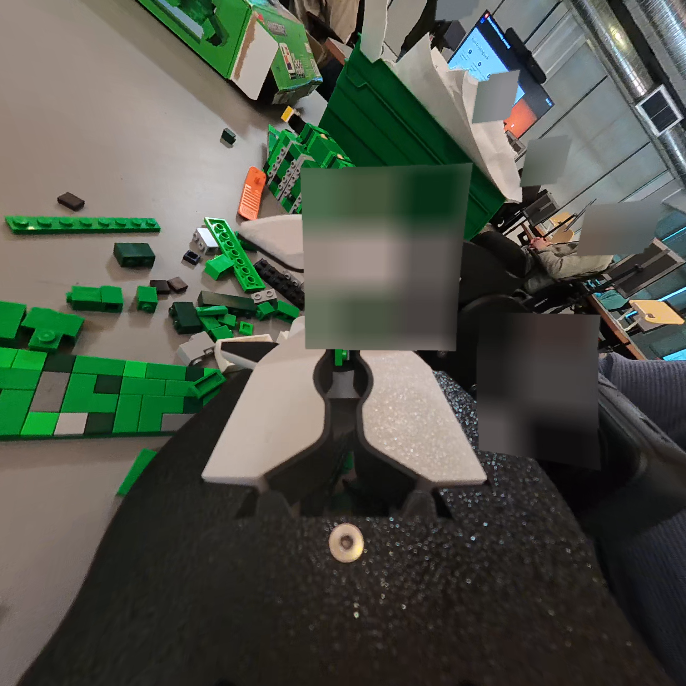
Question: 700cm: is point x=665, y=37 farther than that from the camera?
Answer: No.

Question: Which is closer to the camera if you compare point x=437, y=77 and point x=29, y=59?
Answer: Point x=29, y=59 is closer.

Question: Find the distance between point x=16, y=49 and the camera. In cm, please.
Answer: The camera is 18.7cm from point x=16, y=49.

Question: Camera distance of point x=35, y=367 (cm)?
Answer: I'd estimate 10.7cm.

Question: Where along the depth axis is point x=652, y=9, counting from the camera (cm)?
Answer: It's 310.2cm away.

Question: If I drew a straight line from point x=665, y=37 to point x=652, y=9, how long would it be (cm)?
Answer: The distance is about 32.9cm.

